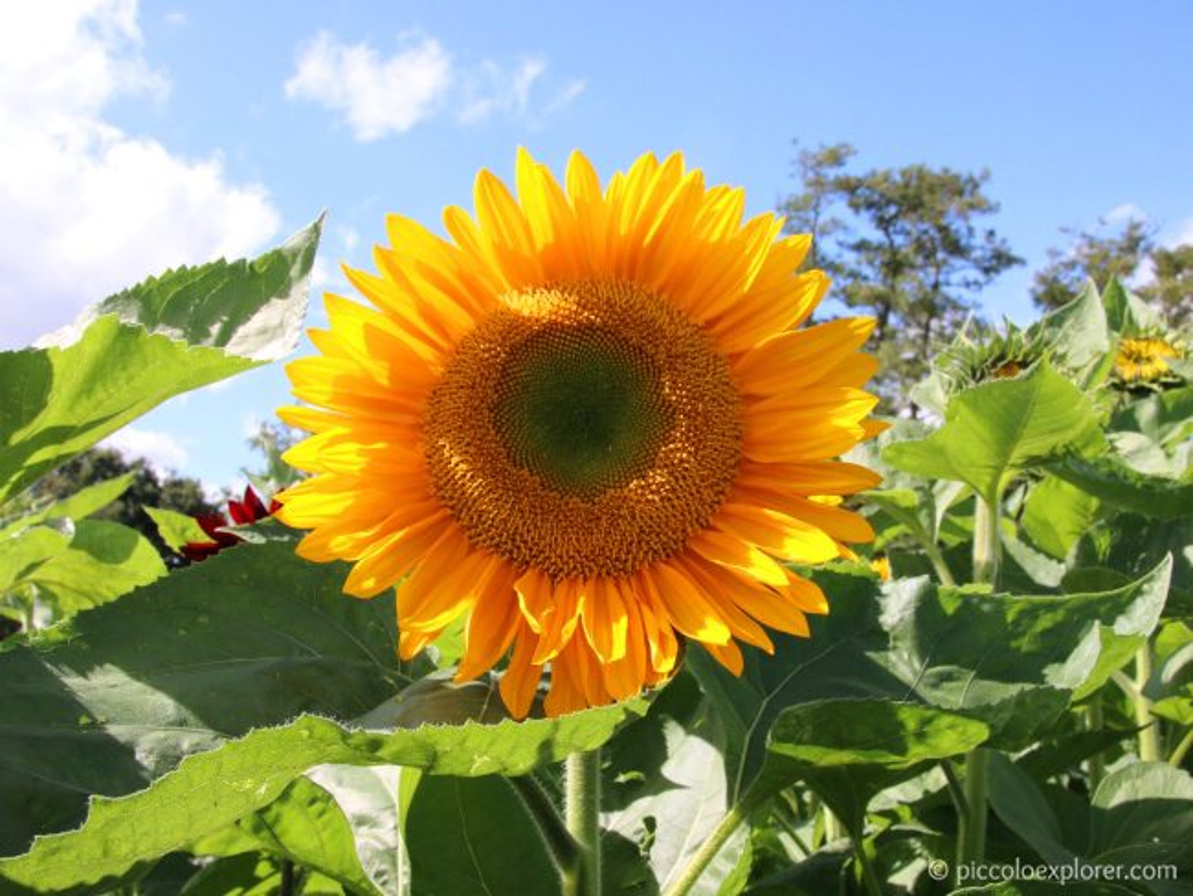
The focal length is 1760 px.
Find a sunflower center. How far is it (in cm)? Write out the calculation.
Position in the image: (582, 428)
Edges: (428, 454), (740, 406)
Apparent size = sqrt((740 - 428)**2 + (454 - 406)**2) = 316 px
Physical size ~ 9.5 cm
Depth = focal length * physical size / apparent size = 1760 * 9.5 / 316 = 52.9 cm
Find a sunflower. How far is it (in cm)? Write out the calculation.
Position in the image: (586, 432)
Edges: (294, 465), (867, 393)
Apparent size = sqrt((867 - 294)**2 + (465 - 393)**2) = 578 px
Physical size ~ 17.0 cm
Depth = focal length * physical size / apparent size = 1760 * 17.0 / 578 = 51.8 cm
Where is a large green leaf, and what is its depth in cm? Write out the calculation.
Position in the image: (931, 658)
Edges: (707, 691), (1155, 621)
Apparent size = sqrt((1155 - 707)**2 + (691 - 621)**2) = 453 px
Physical size ~ 12.7 cm
Depth = focal length * physical size / apparent size = 1760 * 12.7 / 453 = 49.3 cm
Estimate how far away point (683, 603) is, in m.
0.501
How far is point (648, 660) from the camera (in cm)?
49.4
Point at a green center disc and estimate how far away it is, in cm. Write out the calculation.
Position in the image: (580, 410)
Edges: (503, 366), (656, 452)
Apparent size = sqrt((656 - 503)**2 + (452 - 366)**2) = 176 px
Physical size ~ 5.4 cm
Depth = focal length * physical size / apparent size = 1760 * 5.4 / 176 = 54.0 cm
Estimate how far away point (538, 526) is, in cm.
52.5
